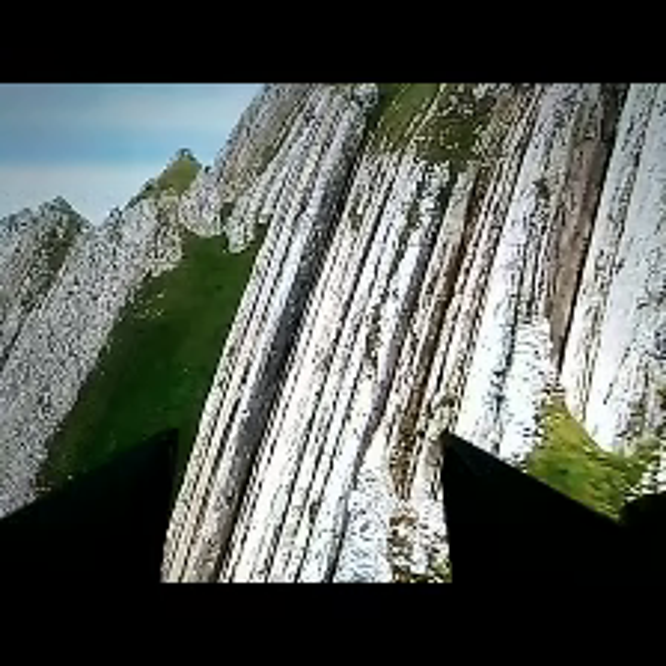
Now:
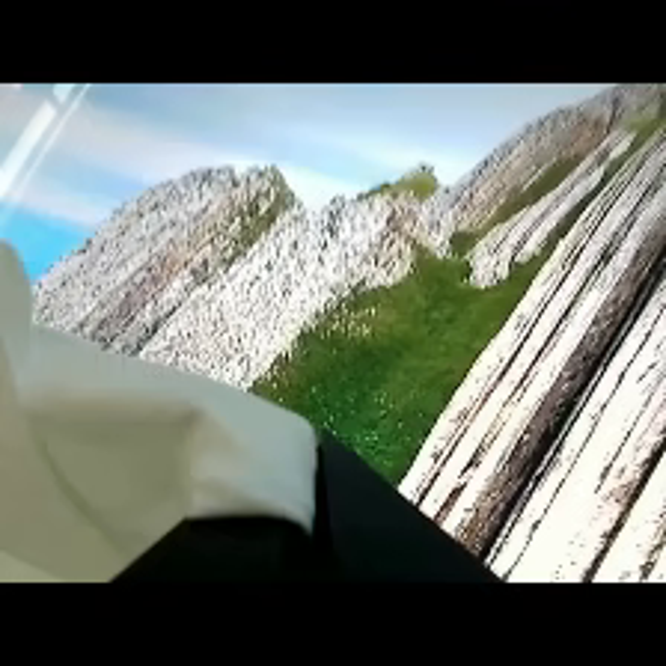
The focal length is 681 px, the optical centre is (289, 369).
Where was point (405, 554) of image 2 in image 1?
on the gripper
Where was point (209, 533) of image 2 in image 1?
on the gripper
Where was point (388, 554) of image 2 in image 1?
on the gripper
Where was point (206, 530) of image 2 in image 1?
on the gripper
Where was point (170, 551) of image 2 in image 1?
on the gripper
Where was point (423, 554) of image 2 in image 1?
on the gripper
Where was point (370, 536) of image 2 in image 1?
on the gripper
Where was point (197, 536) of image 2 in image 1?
on the gripper
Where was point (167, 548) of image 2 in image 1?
on the gripper
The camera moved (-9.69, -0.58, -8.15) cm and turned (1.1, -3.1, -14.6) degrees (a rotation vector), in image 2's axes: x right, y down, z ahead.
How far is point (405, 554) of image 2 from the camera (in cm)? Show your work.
Same point in image 1: it moves with the camera, so can't triangulate
Estimated depth ≈ 10.3 cm
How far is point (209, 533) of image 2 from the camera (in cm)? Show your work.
Same point in image 1: it moves with the camera, so can't triangulate
Estimated depth ≈ 11.0 cm
